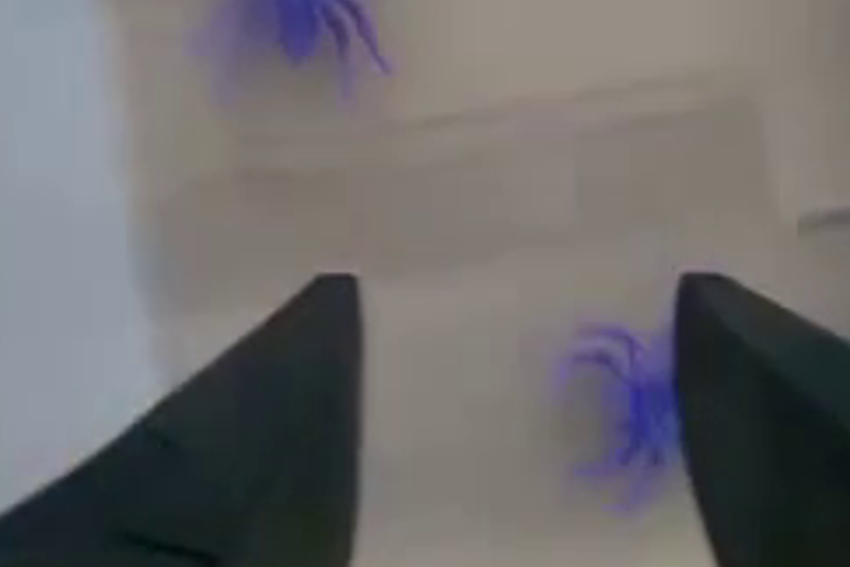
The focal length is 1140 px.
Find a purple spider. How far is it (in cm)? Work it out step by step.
Location: (610, 351)
Endpoints: (612, 325), (632, 509)
Apparent size = sqrt((632 - 612)^2 + (509 - 325)^2) = 185 px
Physical size: about 2.5 cm
Depth = focal length * physical size / apparent size = 1140 * 2.5 / 185 = 15.4 cm
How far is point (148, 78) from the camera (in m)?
0.156
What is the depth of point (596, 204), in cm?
15.7
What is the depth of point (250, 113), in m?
0.156
